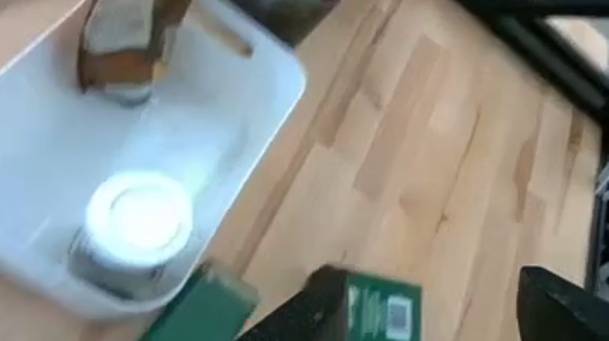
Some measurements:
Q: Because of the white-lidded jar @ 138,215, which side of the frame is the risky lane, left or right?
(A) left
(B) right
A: A
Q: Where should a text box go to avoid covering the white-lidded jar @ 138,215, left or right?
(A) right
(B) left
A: A
